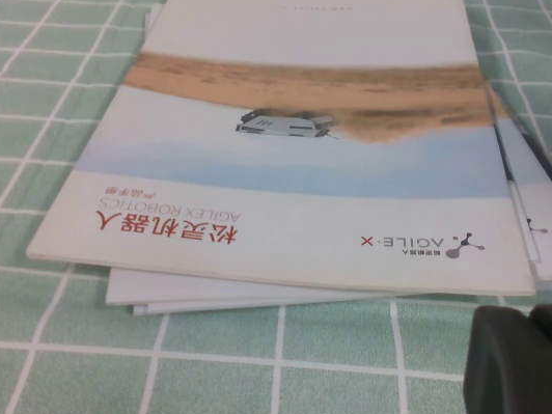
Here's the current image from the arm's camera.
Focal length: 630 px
<question>Let me check the distance from point (241, 25) to point (268, 178).
1: 11.8 inches 2: 7.3 inches</question>
<answer>2</answer>
<question>Let me check the distance from point (224, 88) to point (270, 401).
1: 40.2 inches 2: 24.4 inches 3: 14.8 inches 4: 8.9 inches</question>
<answer>4</answer>
<question>Let me check the distance from point (439, 14) to point (269, 123).
1: 14.6 inches 2: 7.2 inches</question>
<answer>2</answer>
